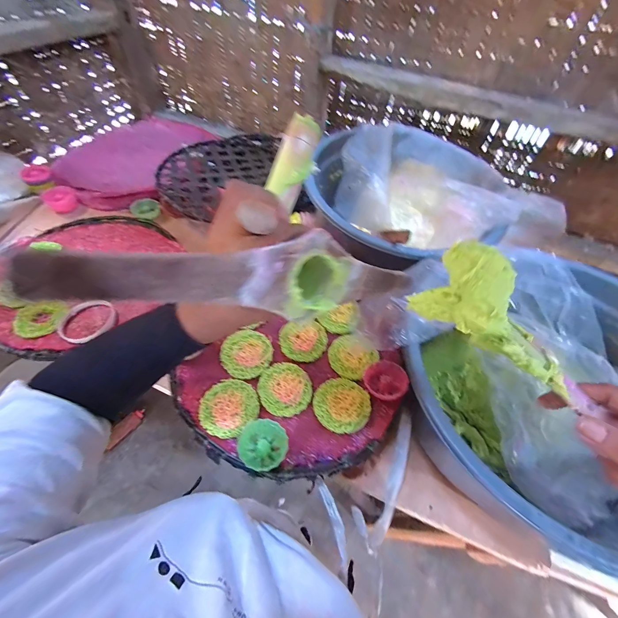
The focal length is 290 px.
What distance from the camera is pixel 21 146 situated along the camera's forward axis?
900 millimetres

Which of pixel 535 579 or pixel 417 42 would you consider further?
pixel 535 579

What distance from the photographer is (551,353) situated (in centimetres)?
41.9

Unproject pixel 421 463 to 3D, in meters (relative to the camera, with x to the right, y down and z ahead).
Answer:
(0.175, 0.241, 0.460)

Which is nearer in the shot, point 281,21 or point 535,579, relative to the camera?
point 281,21

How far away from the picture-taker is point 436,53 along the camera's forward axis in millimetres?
776

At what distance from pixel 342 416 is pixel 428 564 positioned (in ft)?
3.584

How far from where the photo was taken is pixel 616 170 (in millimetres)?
748

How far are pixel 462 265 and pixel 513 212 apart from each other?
43.5 cm

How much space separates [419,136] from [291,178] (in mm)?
536

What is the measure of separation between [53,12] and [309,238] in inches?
48.48

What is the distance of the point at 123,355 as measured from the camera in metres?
0.306

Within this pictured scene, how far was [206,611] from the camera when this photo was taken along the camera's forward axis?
211 millimetres

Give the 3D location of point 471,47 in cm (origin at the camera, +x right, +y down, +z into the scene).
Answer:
(40.9, -65.6, 73.6)

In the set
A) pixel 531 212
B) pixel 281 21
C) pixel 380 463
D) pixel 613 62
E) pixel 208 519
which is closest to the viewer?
pixel 208 519

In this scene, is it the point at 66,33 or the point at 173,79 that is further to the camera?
the point at 173,79

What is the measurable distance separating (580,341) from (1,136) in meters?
1.505

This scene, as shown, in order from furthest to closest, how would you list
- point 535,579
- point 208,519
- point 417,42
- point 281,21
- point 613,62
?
point 535,579 → point 281,21 → point 417,42 → point 613,62 → point 208,519

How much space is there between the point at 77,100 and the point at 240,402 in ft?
3.954

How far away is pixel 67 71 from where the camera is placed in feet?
3.046

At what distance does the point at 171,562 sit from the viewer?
0.756ft

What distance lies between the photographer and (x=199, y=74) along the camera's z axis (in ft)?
3.391

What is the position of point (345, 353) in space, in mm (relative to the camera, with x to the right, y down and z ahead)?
(61, 73, 482)
